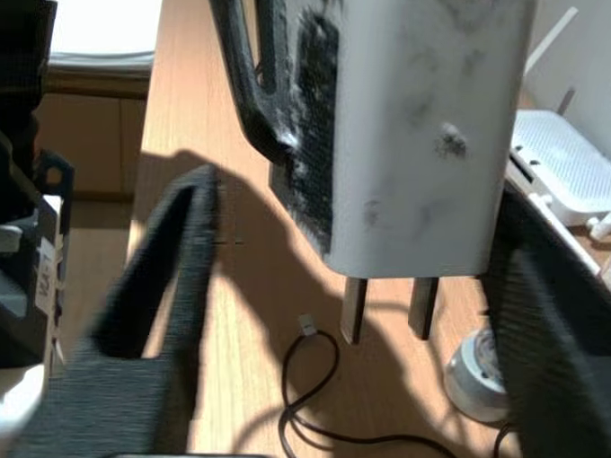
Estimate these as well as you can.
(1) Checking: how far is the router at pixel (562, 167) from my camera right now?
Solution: 69.4 centimeters
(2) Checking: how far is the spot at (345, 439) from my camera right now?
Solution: 41.0 centimeters
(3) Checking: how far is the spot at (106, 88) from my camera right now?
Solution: 140.4 centimeters
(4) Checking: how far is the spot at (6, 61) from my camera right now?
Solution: 50.0 centimeters
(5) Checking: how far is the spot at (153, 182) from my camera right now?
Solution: 59.1 centimeters
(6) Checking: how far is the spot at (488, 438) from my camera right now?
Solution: 42.5 centimeters
